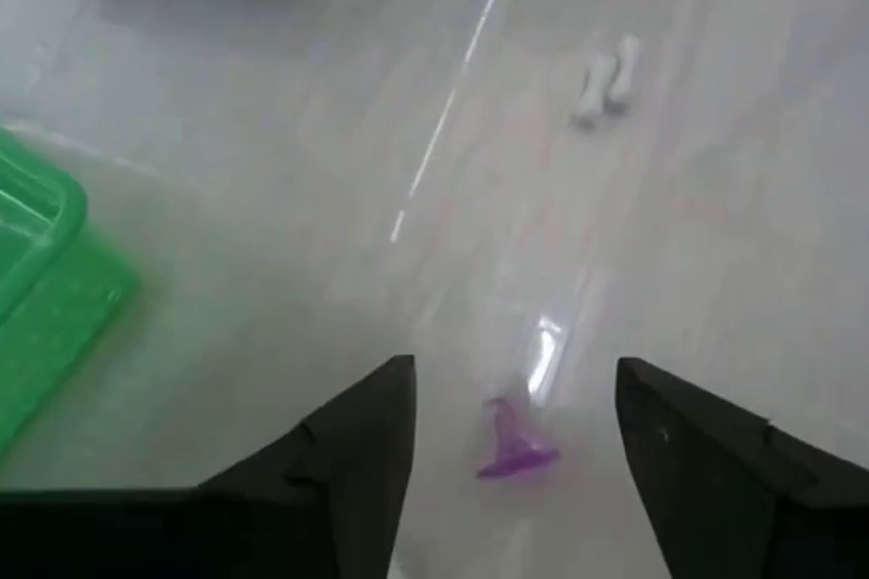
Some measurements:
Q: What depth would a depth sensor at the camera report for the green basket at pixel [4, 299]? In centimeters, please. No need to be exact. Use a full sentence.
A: The camera sees the green basket at pixel [4, 299] at a depth of 10 cm.
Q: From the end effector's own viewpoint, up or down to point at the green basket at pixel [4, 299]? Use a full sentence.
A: In the wrist camera frame, the gripper points at the green basket at pixel [4, 299] by going up.
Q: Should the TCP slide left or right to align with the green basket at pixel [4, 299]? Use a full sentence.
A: To reach the green basket at pixel [4, 299], the hand has to go left.
